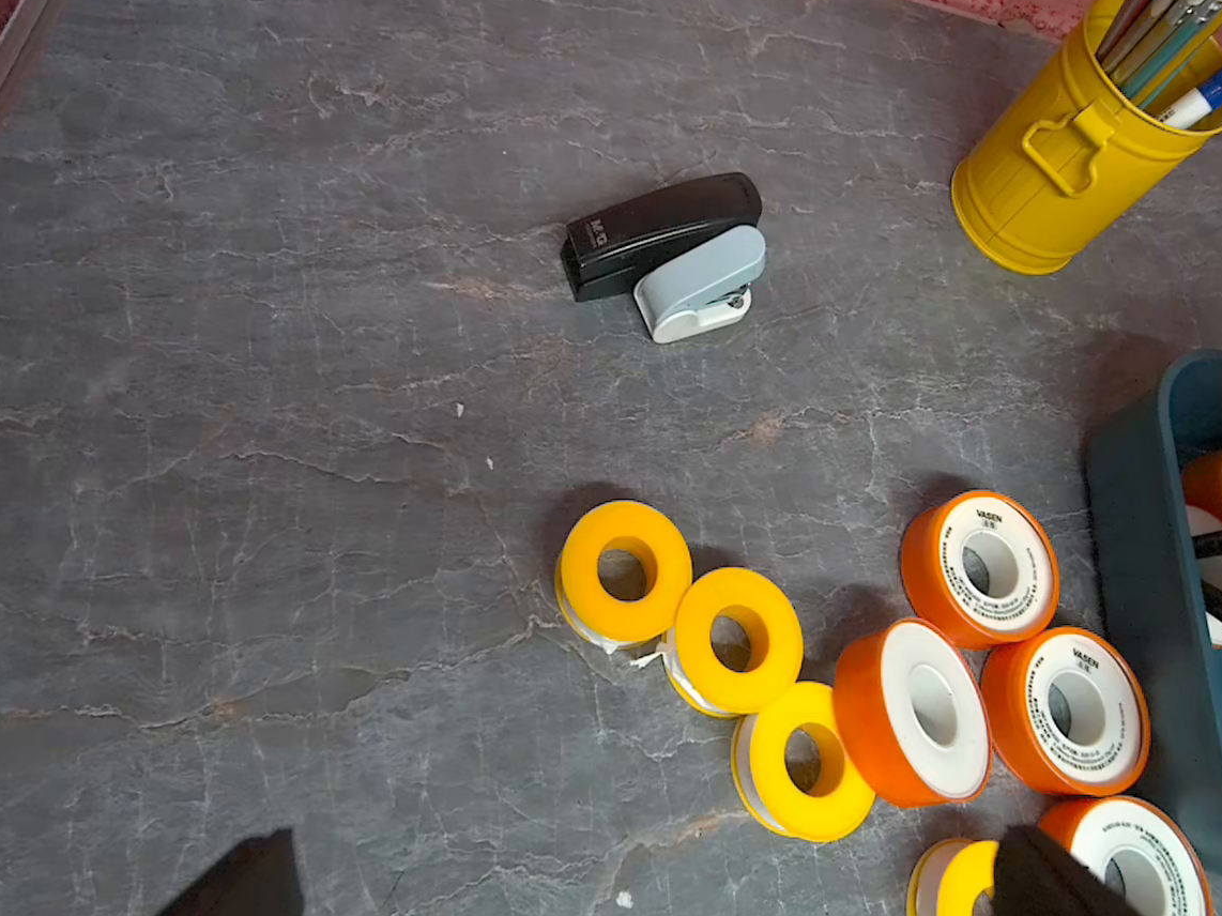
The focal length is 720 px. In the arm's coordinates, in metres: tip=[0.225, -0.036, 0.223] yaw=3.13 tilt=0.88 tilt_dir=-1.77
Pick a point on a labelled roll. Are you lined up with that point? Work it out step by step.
Labelled roll: pixel (907, 701)
Where the gripper would land if it went straight down: (524, 809)
Error right in the image ≈ 0.153 m
Error up in the image ≈ 0.038 m
Image right, in the arm's axes = (cos(yaw), sin(yaw)) = (cos(3.13), sin(3.13)) = (-1.000, 0.012)
Image up, in the arm's axes = (-sin(yaw), cos(yaw)) = (-0.012, -1.000)
Move = error right × image right + error up × image up = 0.153 × (-1.000, 0.012) + 0.038 × (-0.012, -1.000) = (-0.153, -0.036) m
New position = tip + move = (0.225, -0.036) + (-0.153, -0.036) = (0.072, -0.072) m
Length of the move = √((-0.153)² + (-0.036)²) = 0.157 m
Lined up (within 0.02 m)? 0.157 ≥ 0.02, so no
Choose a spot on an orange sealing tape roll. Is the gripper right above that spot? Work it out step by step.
Orange sealing tape roll: pixel (979, 554)
Where the gripper would land if it went straight down: (524, 809)
Error right in the image ≈ 0.230 m
Error up in the image ≈ 0.111 m
Image right, in the arm's axes = (cos(yaw), sin(yaw)) = (cos(3.13), sin(3.13)) = (-1.000, 0.012)
Image up, in the arm's axes = (-sin(yaw), cos(yaw)) = (-0.012, -1.000)
Move = error right × image right + error up × image up = 0.230 × (-1.000, 0.012) + 0.111 × (-0.012, -1.000) = (-0.231, -0.108) m
New position = tip + move = (0.225, -0.036) + (-0.231, -0.108) = (-0.006, -0.144) m
Length of the move = √((-0.231)² + (-0.108)²) = 0.255 m
Lined up (within 0.02 m)? 0.255 ≥ 0.02, so no
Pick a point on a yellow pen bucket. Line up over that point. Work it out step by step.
Yellow pen bucket: pixel (1071, 157)
Where the gripper would land if it went straight down: (524, 809)
Error right in the image ≈ 0.269 m
Error up in the image ≈ 0.295 m
Image right, in the arm's axes = (cos(yaw), sin(yaw)) = (cos(3.13), sin(3.13)) = (-1.000, 0.012)
Image up, in the arm's axes = (-sin(yaw), cos(yaw)) = (-0.012, -1.000)
Move = error right × image right + error up × image up = 0.269 × (-1.000, 0.012) + 0.295 × (-0.012, -1.000) = (-0.273, -0.292) m
New position = tip + move = (0.225, -0.036) + (-0.273, -0.292) = (-0.048, -0.328) m
Length of the move = √((-0.273)² + (-0.292)²) = 0.400 m
Lined up before moving (within 0.02 m)? 0.400 ≥ 0.02, so no
